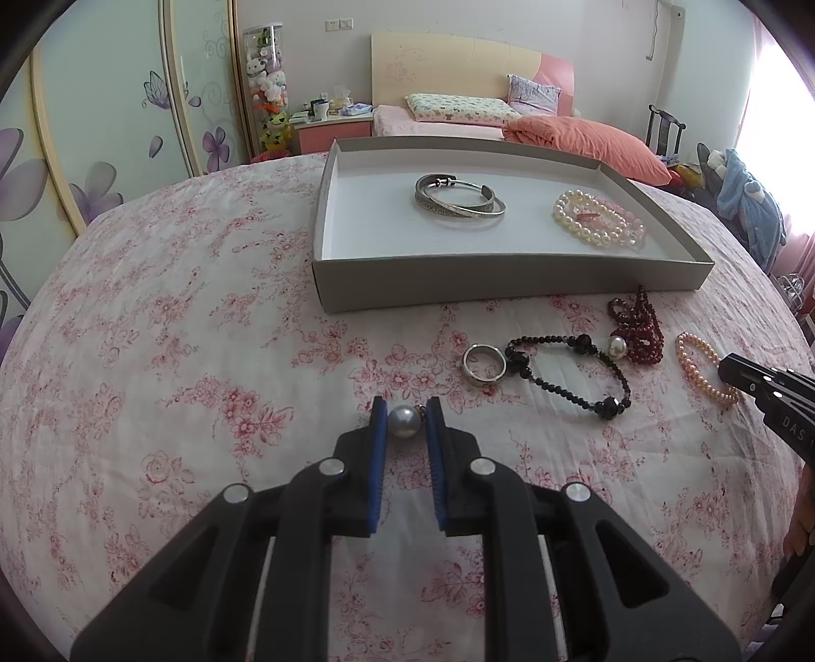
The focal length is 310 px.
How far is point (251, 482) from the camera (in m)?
0.105
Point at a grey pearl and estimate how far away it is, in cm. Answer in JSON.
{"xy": [403, 419], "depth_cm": 12.0}
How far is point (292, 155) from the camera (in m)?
1.664
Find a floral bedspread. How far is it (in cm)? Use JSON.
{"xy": [177, 361], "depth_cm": 13.8}
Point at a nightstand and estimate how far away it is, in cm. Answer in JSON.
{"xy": [312, 136], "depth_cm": 153.6}
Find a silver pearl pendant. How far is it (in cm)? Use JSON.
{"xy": [618, 348], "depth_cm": 14.3}
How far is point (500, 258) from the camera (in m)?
0.145
